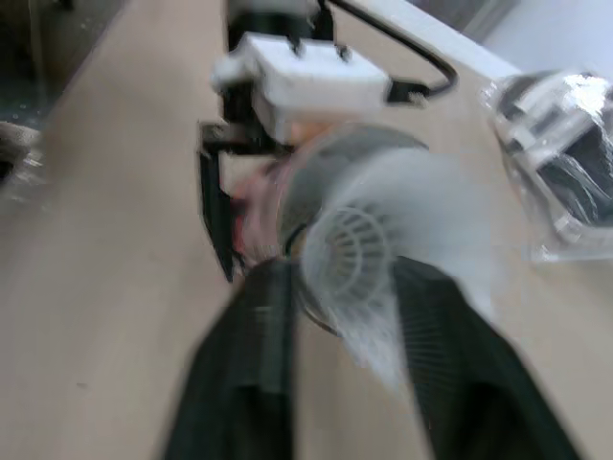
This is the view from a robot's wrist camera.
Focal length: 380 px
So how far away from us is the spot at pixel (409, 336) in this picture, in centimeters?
8.1 centimeters

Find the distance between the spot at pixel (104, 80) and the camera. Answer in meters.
0.269 meters

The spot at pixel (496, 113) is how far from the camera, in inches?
20.0 inches

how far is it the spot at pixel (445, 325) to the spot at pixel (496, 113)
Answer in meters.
0.528 meters

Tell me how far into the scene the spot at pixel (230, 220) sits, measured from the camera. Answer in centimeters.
18.5 centimeters

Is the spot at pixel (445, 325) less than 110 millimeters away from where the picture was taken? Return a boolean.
true

